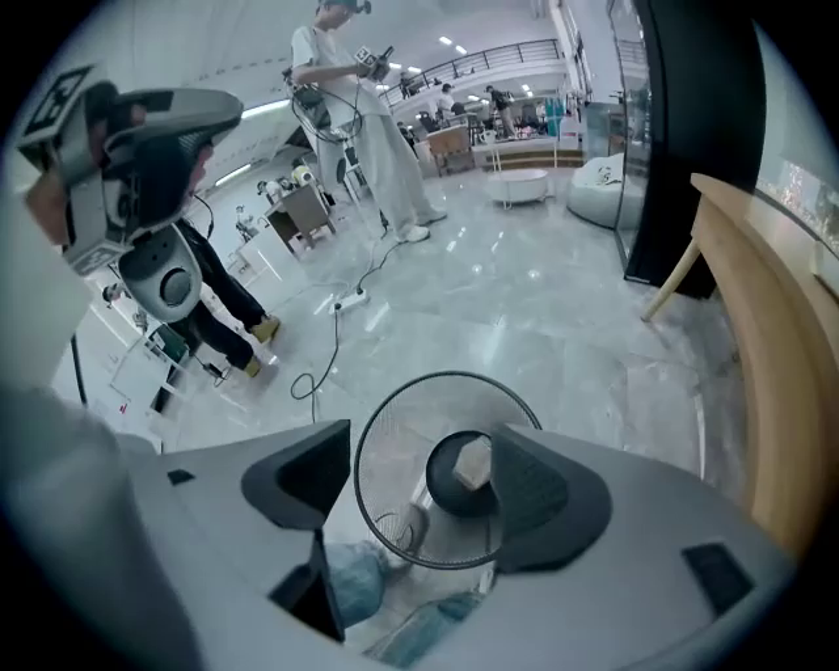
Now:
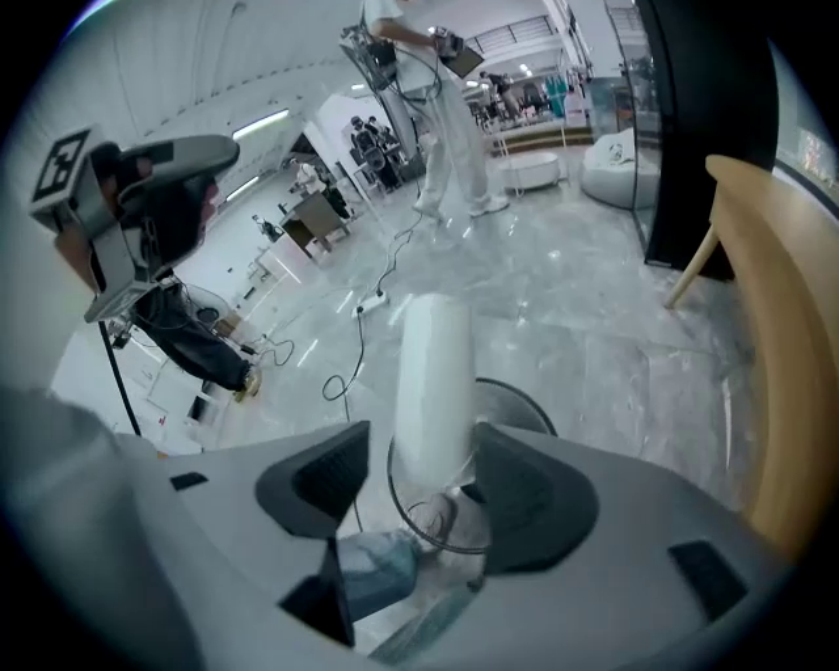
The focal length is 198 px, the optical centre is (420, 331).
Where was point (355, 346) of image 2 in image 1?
[330, 344]
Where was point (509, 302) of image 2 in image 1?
[490, 307]
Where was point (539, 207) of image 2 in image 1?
[525, 221]
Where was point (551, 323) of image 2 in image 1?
[531, 330]
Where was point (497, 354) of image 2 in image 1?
[476, 358]
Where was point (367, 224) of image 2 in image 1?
[354, 224]
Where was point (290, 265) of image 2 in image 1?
[270, 258]
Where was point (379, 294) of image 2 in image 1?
[359, 292]
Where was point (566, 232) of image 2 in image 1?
[550, 246]
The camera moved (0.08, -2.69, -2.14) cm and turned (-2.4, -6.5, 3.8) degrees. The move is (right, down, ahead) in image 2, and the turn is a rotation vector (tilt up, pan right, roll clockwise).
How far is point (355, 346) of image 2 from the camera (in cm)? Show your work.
Same point in image 1: (330, 344)
Lens distortion: small
Corrected for the turn = (330, 344) rotated by (2.4, 6.5, -3.8) degrees = (357, 340)
Parallax in y = 340 - 346 = -6 px, too small to triangulate
Depth: about 92.0 cm
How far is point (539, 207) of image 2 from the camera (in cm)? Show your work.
Same point in image 1: (525, 221)
Lens distortion: too large to triangulate
Depth: about 95.1 cm
